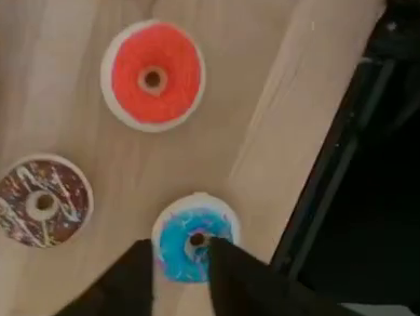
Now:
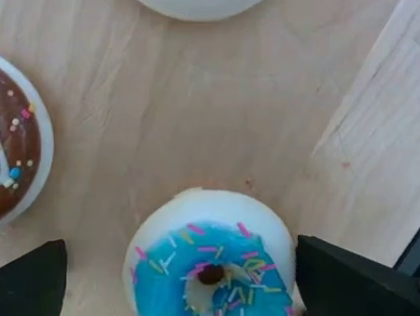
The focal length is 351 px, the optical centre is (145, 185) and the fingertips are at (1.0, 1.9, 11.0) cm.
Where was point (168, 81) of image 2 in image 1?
[148, 157]
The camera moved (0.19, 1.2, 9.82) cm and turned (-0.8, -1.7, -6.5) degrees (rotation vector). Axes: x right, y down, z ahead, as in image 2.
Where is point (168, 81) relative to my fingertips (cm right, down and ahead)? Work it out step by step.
Match in image 1: (148, 157)
Lens distortion: small
Without the rotation = (148, 157) rotated by (0.8, 1.7, 6.5) degrees = (162, 153)
Disparity in y = 153 - 81 = 72 px
Pixels from centre = 153 - 185 = -32 px
Depth = (focal length × move down - pixels from centre × move ahead) / disparity = (351 × 1.2 - (-32) × 9.82) / 72 = (421.2 - (-314.24)) / 72 = 735.44 / 72 = 10.2 cm
Right of the camera = (x - centre x) × depth / focal length = (168 - 145) × 10.2 / 351 = 0.7 cm
Down from the camera = (y - centre y) × depth / focal length = (81 - 185) × 10.2 / 351 = -3.0 cm
From the fingertips = (right, down, depth) - fingertips = (0.7, -3.0, 10.2) - (1.0, 1.9, 11.0) = (-0.3, -4.9, -0.8) cm
Between the fingers? no
